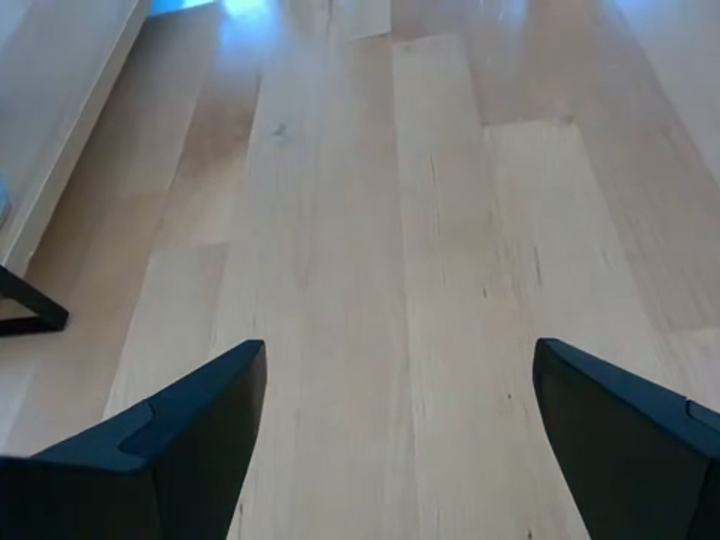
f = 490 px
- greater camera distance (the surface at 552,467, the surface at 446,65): the surface at 446,65
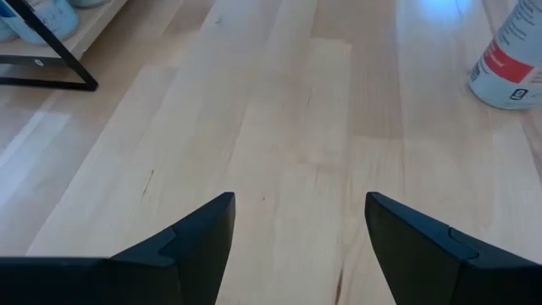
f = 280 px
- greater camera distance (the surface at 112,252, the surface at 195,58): the surface at 195,58
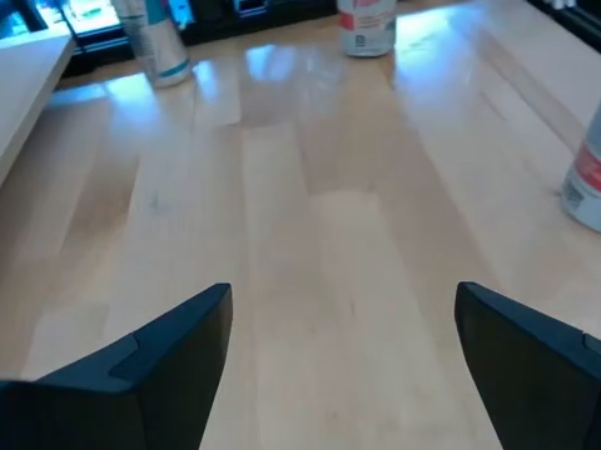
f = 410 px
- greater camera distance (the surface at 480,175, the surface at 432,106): the surface at 432,106
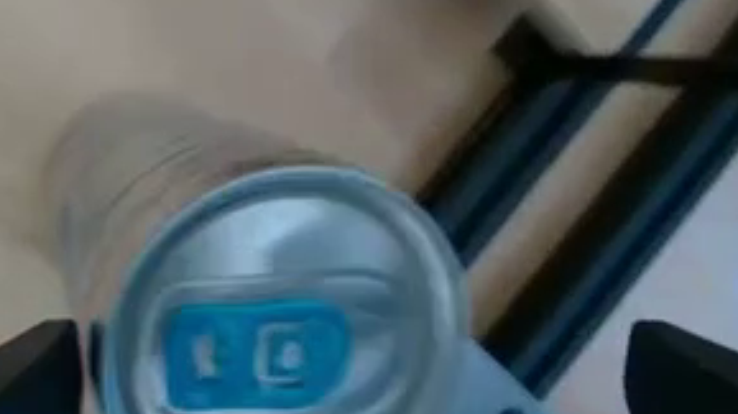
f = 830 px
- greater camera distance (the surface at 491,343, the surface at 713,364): the surface at 491,343
